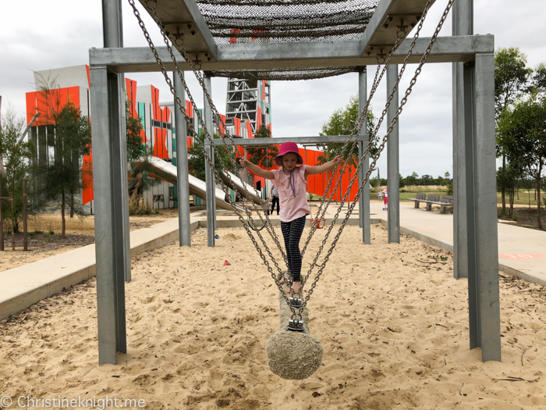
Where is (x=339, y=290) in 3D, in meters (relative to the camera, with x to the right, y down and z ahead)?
(0.77, 0.99, 4.42)

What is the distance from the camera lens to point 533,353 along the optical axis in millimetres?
2688

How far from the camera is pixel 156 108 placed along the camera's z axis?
20.5m

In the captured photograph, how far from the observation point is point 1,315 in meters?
3.54

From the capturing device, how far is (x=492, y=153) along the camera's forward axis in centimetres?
256

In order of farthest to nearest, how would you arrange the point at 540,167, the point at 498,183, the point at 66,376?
1. the point at 498,183
2. the point at 540,167
3. the point at 66,376

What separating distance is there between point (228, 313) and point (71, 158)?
8048mm

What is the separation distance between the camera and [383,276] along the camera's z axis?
5.04 meters

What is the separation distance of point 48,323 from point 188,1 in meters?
3.10

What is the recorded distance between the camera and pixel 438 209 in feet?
56.9

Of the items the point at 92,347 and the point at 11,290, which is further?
the point at 11,290

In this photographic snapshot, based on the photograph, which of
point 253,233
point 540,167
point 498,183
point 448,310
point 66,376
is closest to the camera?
point 66,376

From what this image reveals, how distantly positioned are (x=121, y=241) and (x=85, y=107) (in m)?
16.2

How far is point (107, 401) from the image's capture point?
7.31 ft

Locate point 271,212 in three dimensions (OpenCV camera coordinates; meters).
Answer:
(-0.05, 0.28, 14.99)

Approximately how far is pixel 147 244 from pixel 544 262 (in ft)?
21.2

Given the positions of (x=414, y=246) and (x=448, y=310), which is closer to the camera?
(x=448, y=310)

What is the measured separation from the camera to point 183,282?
16.3ft

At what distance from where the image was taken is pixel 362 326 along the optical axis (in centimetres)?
332

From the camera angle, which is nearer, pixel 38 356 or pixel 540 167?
pixel 38 356

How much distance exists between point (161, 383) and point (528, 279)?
13.7 ft

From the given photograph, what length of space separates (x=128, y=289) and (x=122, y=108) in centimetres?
219

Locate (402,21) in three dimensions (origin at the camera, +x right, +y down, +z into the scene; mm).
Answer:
(776, -1102, 2297)
